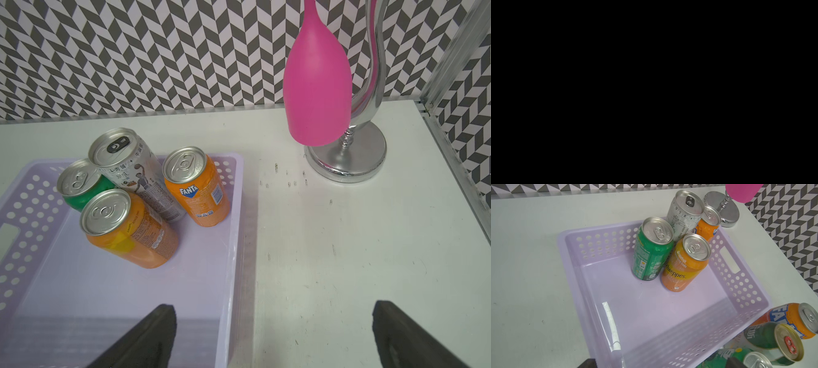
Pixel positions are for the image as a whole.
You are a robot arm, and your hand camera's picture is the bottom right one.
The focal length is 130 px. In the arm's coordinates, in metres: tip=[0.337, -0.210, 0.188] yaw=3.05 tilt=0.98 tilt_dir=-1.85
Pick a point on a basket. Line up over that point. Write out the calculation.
Basket: pixel (659, 322)
Where the gripper would land: (629, 361)
Offset right in the picture: about 0.056 m
Offset up in the picture: about 0.067 m
Picture right, in the arm's axes = (cos(yaw), sin(yaw)) = (cos(3.05), sin(3.05)) = (-0.996, 0.091)
Picture up, in the arm's axes = (-sin(yaw), cos(yaw)) = (-0.091, -0.996)
Move = offset right * picture right + offset up * picture up = 0.056 * (-0.996, 0.091) + 0.067 * (-0.091, -0.996) = (-0.062, -0.062) m
Goal = tip + move = (0.337, -0.210) + (-0.062, -0.062) = (0.275, -0.272) m
Distance to move = sqrt((-0.062)^2 + (-0.062)^2) = 0.088 m
Lined up before the move (within 0.02 m)? 0.088 >= 0.02, so no
